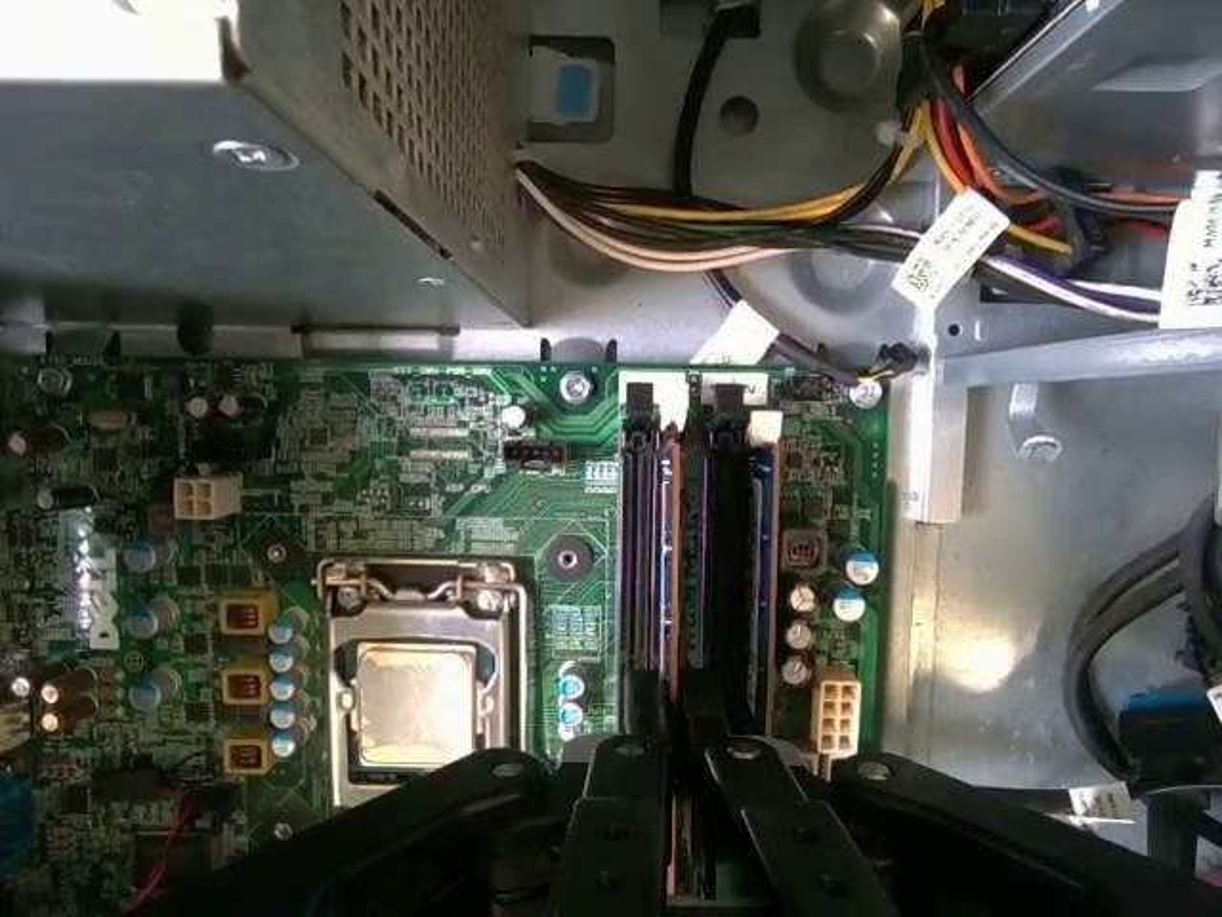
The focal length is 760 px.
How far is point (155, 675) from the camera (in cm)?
19.4
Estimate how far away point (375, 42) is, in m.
0.07
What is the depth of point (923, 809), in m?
0.10
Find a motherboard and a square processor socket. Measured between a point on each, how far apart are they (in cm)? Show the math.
Motherboard: at (298, 583), depth ~ 19.4 cm
Square processor socket: at (417, 688), depth ~ 19.1 cm
Offset across the image ~ 4.1 cm
Depth offset = 19.4 - 19.1 = 0.3 cm
Total distance = sqrt(offset across the image**2 + depth offset**2) = sqrt(4.1**2 + 0.3**2) = 4.1 cm
